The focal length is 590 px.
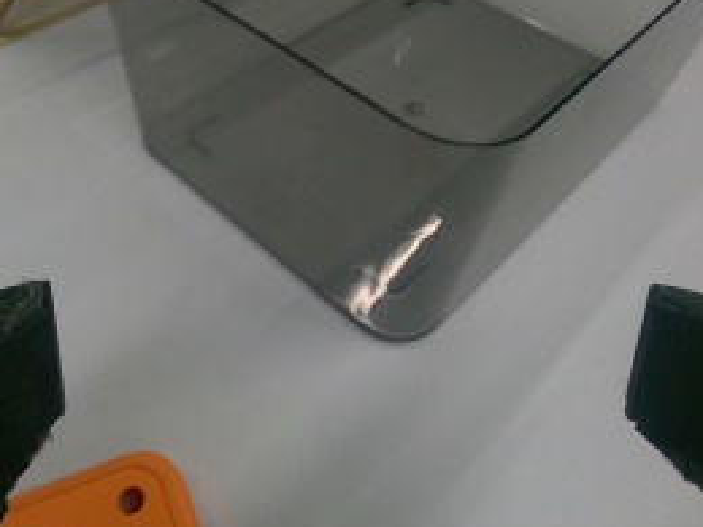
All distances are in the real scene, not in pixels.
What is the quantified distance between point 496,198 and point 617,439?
0.10 metres

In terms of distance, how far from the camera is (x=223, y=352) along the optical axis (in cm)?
20.9

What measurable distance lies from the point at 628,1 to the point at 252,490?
12.08 inches

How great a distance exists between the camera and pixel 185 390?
20.0 cm

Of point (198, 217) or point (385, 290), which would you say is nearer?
point (385, 290)

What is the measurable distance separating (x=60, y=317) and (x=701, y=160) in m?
0.30

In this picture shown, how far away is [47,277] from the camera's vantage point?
8.62 inches

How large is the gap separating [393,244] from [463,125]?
0.14m

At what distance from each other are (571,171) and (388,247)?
0.10 meters

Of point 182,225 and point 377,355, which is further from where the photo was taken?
point 182,225

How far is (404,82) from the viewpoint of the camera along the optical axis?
308mm

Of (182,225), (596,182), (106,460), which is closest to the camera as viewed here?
(106,460)

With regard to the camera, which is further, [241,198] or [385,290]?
[241,198]

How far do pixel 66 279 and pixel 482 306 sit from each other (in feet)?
0.53

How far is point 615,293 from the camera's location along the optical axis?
0.24 m

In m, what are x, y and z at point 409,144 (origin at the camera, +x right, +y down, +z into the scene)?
(0.014, -0.029, 0.146)

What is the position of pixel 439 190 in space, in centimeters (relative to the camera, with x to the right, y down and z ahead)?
(2.2, -1.9, 15.4)

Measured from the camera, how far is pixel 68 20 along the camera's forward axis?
0.31 meters

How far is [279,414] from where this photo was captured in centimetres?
19.9

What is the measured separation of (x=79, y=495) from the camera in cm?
16.2

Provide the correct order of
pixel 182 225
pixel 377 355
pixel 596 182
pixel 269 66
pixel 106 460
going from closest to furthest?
1. pixel 269 66
2. pixel 106 460
3. pixel 377 355
4. pixel 182 225
5. pixel 596 182

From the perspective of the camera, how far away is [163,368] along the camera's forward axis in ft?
0.67

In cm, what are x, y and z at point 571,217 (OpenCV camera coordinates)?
(9.5, -2.0, 26.5)
